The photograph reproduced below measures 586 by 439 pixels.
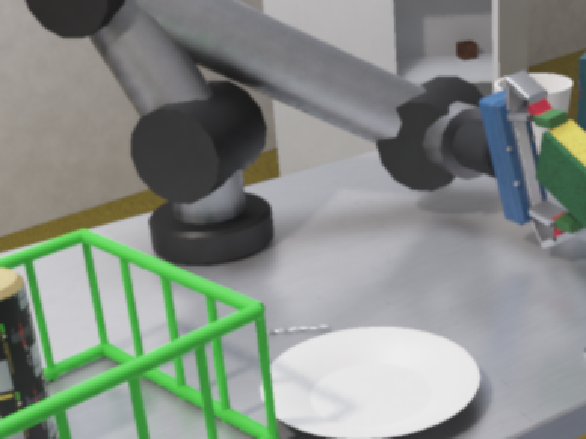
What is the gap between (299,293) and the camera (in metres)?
0.964

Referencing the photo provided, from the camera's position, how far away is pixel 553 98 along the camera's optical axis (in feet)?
3.913

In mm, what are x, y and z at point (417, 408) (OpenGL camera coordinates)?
(90, -136, -757)

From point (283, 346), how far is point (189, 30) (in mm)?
331

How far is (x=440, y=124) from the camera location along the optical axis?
104.2cm

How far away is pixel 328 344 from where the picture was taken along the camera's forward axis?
0.838 metres

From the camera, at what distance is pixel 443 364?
79.8 centimetres

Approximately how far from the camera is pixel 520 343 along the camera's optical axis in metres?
0.840

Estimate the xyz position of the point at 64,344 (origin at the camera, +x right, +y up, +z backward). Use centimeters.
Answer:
(-19.3, -10.6, -91.2)

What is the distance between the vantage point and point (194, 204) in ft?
3.424

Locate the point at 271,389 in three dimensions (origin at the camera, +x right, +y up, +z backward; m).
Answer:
(-0.015, -0.115, -0.715)

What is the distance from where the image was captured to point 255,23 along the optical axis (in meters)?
1.037

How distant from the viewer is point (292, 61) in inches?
40.99

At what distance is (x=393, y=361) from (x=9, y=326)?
0.289 metres
